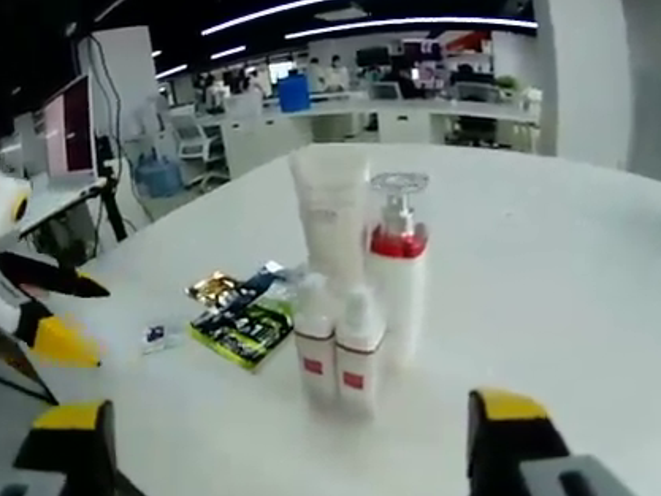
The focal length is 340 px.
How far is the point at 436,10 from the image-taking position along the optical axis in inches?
178.36

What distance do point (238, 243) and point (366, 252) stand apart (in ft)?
1.137

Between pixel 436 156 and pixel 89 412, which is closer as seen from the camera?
pixel 89 412

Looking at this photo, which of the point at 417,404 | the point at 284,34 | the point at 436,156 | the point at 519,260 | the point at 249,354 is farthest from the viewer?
the point at 284,34

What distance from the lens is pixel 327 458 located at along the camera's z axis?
20.7cm

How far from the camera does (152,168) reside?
10.855 feet

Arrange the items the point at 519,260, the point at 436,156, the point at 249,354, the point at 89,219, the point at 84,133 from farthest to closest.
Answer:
1. the point at 89,219
2. the point at 436,156
3. the point at 84,133
4. the point at 519,260
5. the point at 249,354

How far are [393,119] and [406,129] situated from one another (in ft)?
0.385

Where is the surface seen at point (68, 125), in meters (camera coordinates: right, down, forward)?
(-0.595, -0.292, 0.554)

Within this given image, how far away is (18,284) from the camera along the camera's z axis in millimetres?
196

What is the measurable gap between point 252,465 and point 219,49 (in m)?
6.156

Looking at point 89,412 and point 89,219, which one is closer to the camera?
point 89,412

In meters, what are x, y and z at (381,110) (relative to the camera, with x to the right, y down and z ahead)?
(0.397, -1.024, 2.316)

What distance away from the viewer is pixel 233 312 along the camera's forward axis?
0.366 meters

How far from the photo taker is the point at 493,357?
0.274 meters

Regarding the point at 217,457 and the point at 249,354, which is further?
the point at 249,354

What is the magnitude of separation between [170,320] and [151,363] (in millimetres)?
73

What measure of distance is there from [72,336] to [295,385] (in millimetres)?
188

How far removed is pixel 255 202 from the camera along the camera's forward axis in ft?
2.341

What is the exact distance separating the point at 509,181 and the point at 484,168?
0.393 feet

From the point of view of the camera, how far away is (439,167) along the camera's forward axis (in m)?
0.831

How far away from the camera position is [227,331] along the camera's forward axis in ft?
1.111

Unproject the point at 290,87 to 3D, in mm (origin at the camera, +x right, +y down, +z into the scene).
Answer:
(-336, -1489, 2819)
